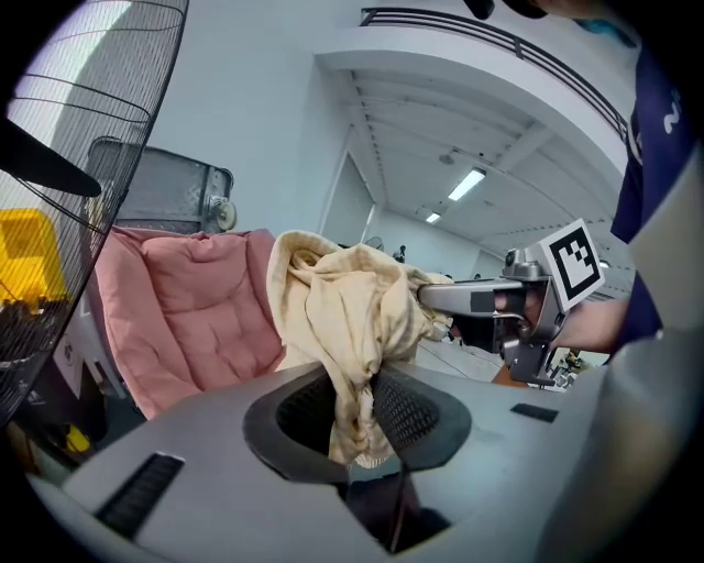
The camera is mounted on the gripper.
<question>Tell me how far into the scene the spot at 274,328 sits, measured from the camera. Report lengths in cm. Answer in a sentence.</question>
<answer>The spot at 274,328 sits 64.8 cm from the camera.</answer>
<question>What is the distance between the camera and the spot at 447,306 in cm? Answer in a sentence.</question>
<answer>The spot at 447,306 sits 14.5 cm from the camera.</answer>
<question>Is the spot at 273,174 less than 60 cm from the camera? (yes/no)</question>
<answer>No</answer>
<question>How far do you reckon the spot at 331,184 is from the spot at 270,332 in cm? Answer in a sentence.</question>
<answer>Measured in 3D, the distance from the spot at 331,184 to the spot at 270,332 is 217.3 cm.</answer>
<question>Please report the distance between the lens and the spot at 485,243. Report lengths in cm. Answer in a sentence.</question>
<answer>Along the camera's viewing axis, the spot at 485,243 is 470.4 cm out.</answer>
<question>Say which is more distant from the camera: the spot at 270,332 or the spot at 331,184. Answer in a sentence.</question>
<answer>Measured from the camera, the farther of the spot at 270,332 and the spot at 331,184 is the spot at 331,184.</answer>
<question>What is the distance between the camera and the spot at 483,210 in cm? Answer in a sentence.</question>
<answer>From where the picture was taken, the spot at 483,210 is about 324.7 cm away.</answer>
